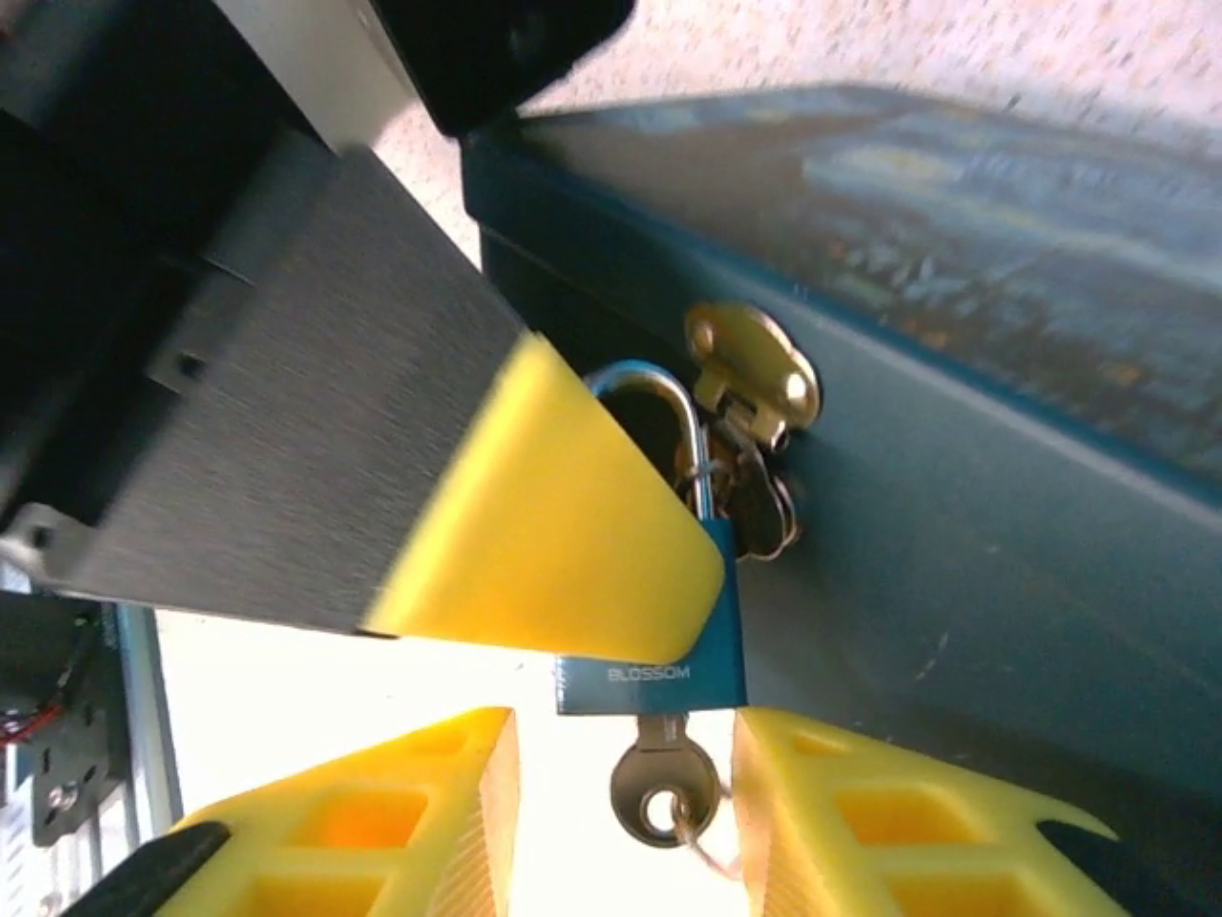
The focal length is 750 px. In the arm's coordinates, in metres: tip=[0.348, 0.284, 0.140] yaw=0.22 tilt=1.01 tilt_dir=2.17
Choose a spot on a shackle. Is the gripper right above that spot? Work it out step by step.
Shackle: pixel (671, 388)
Spot straight below the gripper: (638, 746)
Gap right in the picture ≈ 0.011 m
Gap up in the picture ≈ 0.046 m
Picture right, in the arm's axes = (cos(yaw), sin(yaw)) = (cos(0.22), sin(0.22)) = (0.976, 0.218)
Picture up, in the arm's axes = (-sin(yaw), cos(yaw)) = (-0.218, 0.976)
Move = gap right × picture right + gap up × picture up = 0.011 × (0.976, 0.218) + 0.046 × (-0.218, 0.976) = (0.001, 0.047) m
Target = tip + move = (0.348, 0.284) + (0.001, 0.047) = (0.349, 0.331) m
Distance to move = √(0.001² + 0.047²) = 0.047 m
Lined up (within 0.02 m)? 0.047 ≥ 0.02, so no
